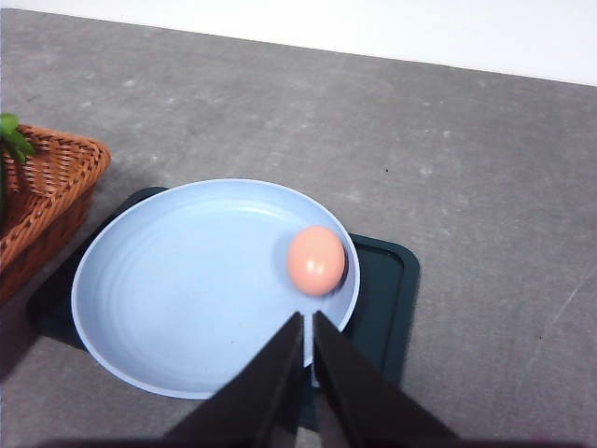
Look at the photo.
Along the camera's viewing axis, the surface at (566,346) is 297 millimeters out.
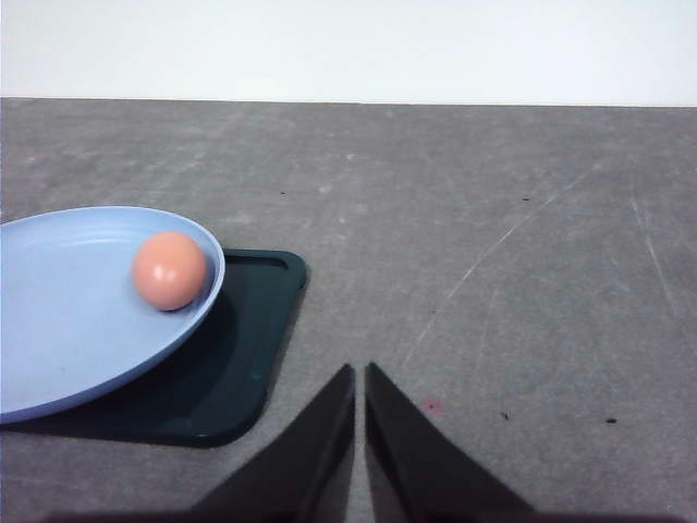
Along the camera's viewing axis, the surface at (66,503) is 215 millimeters out.
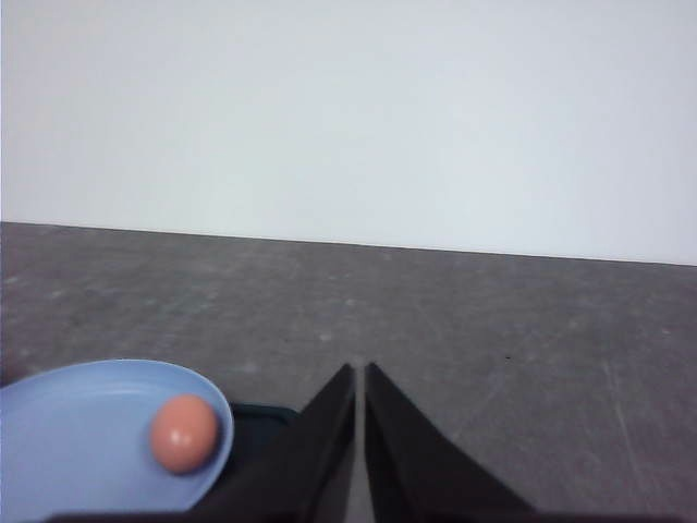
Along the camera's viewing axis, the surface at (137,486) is 326 millimeters out.
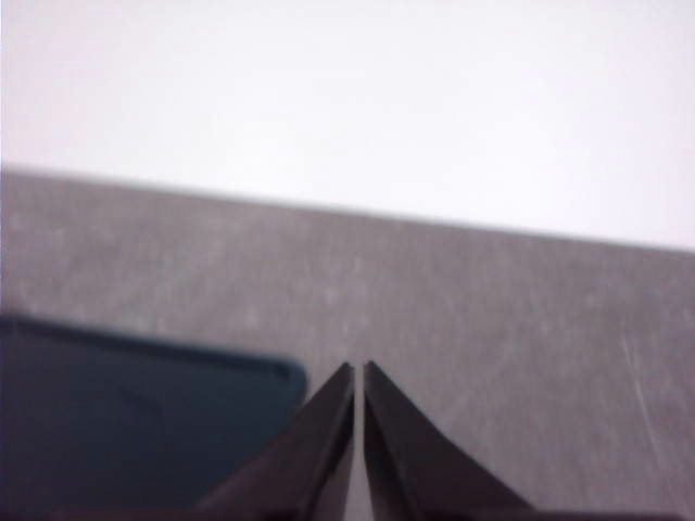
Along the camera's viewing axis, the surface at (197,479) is 275 millimeters out.
